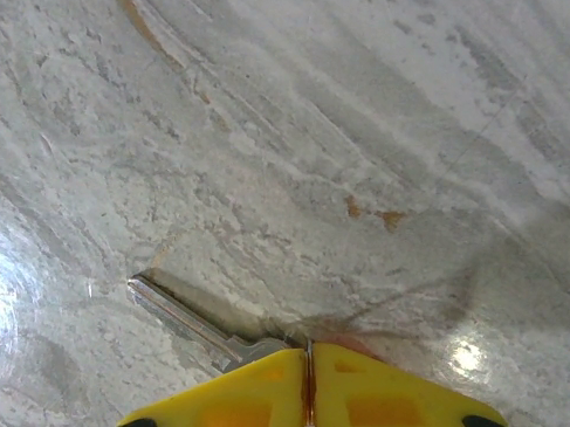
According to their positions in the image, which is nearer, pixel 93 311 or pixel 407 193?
pixel 407 193

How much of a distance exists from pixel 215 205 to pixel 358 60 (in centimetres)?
4.2

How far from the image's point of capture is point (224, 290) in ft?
0.349

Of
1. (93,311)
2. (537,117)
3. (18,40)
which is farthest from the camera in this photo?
(93,311)

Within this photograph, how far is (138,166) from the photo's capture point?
10.0cm

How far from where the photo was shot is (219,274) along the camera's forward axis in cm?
10.5

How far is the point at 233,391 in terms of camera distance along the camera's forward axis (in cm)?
7.4

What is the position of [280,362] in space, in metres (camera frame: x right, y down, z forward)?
(-0.001, 0.027, 0.085)

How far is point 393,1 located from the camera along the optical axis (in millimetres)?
74

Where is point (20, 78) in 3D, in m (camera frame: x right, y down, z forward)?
(-0.057, -0.029, 0.100)

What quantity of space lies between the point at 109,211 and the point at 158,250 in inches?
0.57

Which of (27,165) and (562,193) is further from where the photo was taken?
(27,165)

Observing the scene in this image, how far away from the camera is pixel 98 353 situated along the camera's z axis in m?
0.127

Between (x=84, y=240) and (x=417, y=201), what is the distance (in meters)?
0.079

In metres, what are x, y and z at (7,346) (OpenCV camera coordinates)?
(-0.081, 0.039, 0.137)

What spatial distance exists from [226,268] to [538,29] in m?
0.076

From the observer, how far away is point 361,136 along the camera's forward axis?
8.4cm

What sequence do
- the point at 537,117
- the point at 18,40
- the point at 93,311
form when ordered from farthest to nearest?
the point at 93,311 > the point at 18,40 > the point at 537,117

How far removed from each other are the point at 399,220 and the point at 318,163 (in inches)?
0.76

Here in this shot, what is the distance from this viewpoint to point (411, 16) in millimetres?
74

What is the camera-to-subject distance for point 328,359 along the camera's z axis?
0.084 m

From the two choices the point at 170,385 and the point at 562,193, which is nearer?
the point at 562,193

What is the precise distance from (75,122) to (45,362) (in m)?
0.075
